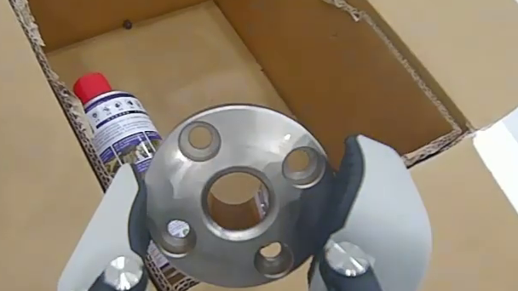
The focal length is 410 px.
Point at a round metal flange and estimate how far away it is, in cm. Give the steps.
Pixel: (254, 236)
Endpoints: (220, 285), (249, 106)
Apparent size = sqrt((249 - 220)^2 + (285 - 106)^2) = 181 px
Physical size ≈ 5.4 cm
Depth = focal length * physical size / apparent size = 410 * 5.4 / 181 = 12.2 cm
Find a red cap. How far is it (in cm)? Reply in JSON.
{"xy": [94, 90], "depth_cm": 36.5}
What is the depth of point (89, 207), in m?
0.214
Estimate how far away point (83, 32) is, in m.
0.430
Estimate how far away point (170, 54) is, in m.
0.450
